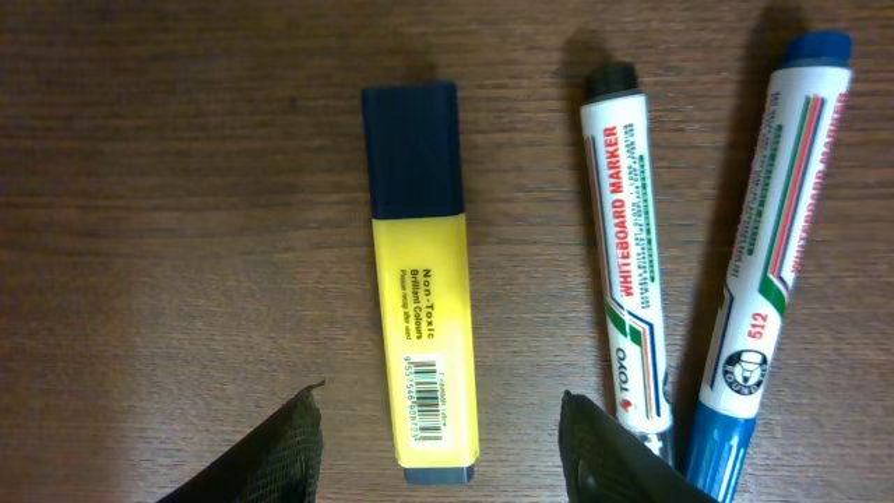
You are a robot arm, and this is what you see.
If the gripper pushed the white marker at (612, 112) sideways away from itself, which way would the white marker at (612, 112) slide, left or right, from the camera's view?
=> right
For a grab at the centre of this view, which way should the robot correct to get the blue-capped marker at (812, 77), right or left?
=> right
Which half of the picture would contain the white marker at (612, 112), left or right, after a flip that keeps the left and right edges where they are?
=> right
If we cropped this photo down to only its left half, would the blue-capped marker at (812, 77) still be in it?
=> no
